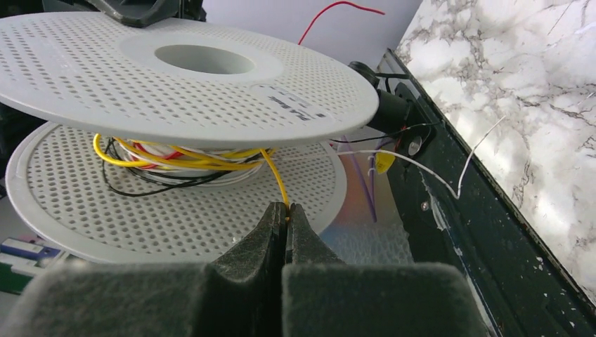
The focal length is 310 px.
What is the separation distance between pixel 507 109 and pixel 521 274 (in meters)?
0.162

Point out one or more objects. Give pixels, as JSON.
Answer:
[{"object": "loose white wire", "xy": [399, 156]}, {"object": "single yellow cable", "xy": [276, 175]}]

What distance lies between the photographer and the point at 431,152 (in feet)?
1.335

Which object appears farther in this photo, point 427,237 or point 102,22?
point 427,237

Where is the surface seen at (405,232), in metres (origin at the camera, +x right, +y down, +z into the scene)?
(0.138, 0.081, 0.396)

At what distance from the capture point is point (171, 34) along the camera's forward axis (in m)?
0.194

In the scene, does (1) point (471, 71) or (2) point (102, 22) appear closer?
(2) point (102, 22)

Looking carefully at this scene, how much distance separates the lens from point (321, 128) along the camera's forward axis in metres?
0.118

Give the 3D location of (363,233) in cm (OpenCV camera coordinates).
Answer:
(10.8, 10.8, 52.0)

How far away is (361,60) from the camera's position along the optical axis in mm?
735

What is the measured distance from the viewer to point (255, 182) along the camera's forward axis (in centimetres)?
18.3

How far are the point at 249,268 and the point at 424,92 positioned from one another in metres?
0.483

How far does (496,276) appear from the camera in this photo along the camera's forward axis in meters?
0.252

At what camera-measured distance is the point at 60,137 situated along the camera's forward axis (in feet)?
0.596

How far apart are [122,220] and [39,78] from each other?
67 millimetres

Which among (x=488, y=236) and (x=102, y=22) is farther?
(x=488, y=236)

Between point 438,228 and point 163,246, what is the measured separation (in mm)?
298

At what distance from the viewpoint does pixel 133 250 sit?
0.129 metres
